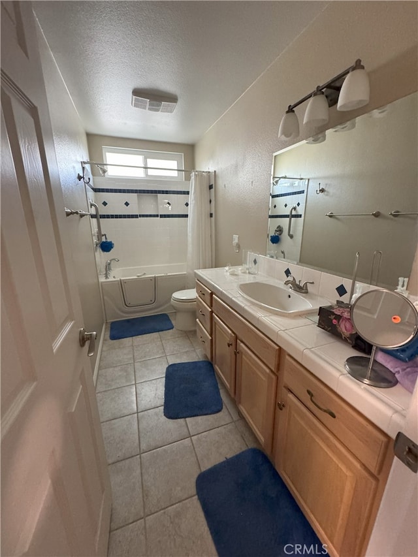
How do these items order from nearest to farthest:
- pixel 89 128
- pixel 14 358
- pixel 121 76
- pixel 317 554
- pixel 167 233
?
1. pixel 14 358
2. pixel 317 554
3. pixel 121 76
4. pixel 89 128
5. pixel 167 233

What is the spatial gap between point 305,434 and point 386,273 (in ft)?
2.78

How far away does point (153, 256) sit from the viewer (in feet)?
12.2

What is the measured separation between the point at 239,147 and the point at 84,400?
237 centimetres

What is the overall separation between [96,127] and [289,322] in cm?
330

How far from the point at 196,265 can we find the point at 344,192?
209cm

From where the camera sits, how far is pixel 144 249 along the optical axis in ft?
12.0

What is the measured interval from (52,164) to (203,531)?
1.66 m

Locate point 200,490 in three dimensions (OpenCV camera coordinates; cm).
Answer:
(-4, 113, 118)

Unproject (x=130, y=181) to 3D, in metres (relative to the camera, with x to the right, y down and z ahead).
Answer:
(-1.20, -1.50, 3.40)

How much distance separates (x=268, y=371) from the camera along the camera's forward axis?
1144 mm

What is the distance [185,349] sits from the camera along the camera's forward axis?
8.03ft

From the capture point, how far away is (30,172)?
561 mm

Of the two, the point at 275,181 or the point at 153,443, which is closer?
the point at 153,443

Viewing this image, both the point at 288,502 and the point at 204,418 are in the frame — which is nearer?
the point at 288,502

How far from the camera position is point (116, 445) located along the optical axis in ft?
4.65

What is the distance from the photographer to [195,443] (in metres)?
1.43

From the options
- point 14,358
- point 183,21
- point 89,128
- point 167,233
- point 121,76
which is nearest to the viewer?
point 14,358

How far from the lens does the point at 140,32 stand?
4.54 feet

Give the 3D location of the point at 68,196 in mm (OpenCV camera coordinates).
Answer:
(-1042, -609, 1633)

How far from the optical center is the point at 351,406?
727mm

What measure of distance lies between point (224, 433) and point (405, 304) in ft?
4.53
